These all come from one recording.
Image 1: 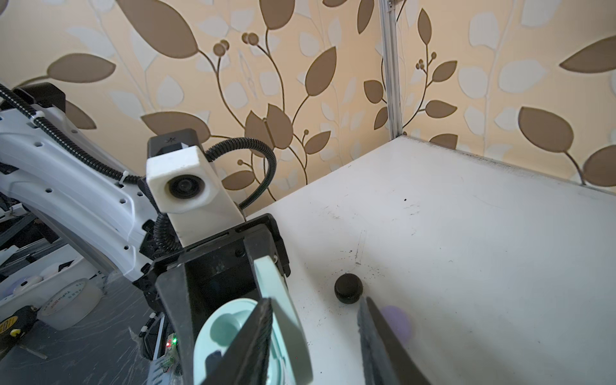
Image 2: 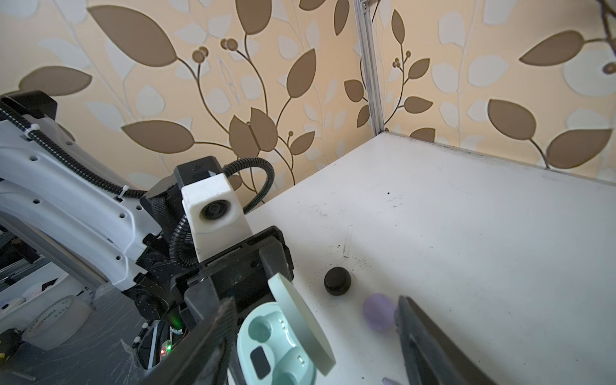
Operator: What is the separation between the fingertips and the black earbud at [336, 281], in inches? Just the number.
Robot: 12.1
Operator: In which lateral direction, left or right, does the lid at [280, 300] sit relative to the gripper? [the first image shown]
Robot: left
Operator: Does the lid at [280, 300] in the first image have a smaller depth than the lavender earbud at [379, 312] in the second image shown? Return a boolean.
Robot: True
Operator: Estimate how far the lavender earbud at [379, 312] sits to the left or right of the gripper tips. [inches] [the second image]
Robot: right: 3.8
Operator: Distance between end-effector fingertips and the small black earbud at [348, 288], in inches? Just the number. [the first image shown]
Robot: 11.7
